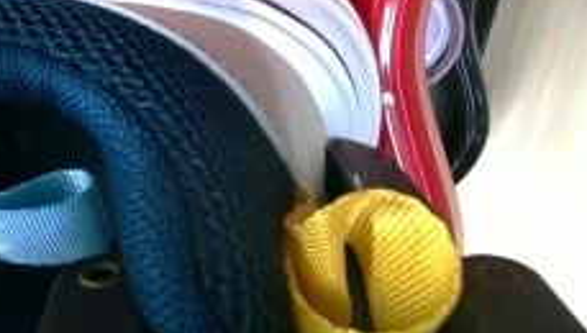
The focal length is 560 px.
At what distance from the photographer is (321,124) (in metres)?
0.113

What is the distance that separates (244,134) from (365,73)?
0.052 meters

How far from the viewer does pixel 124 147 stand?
6.9 centimetres

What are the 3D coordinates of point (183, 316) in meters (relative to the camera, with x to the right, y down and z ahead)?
(-0.013, 0.018, 0.066)

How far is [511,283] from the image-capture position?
78 millimetres

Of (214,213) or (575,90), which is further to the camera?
(575,90)

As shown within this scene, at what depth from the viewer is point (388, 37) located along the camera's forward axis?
12.7 centimetres

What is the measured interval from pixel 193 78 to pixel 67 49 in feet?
0.056

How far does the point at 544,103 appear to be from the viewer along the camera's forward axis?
432mm

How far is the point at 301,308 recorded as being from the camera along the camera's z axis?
7.1 centimetres

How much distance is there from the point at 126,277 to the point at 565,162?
0.427 meters

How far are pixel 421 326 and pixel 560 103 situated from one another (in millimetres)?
404

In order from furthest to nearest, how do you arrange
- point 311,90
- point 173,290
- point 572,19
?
point 572,19, point 311,90, point 173,290

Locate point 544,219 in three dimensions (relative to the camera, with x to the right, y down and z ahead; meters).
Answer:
(0.189, 0.040, 0.456)

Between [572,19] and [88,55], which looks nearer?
[88,55]

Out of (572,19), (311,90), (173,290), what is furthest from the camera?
(572,19)

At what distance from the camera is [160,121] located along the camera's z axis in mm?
70

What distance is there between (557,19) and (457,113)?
0.438ft

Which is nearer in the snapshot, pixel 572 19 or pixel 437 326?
pixel 437 326

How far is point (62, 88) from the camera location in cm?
6.9

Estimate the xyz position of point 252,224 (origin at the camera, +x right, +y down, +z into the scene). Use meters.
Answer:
(-0.006, 0.007, 0.073)

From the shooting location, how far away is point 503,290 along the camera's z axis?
0.251 feet
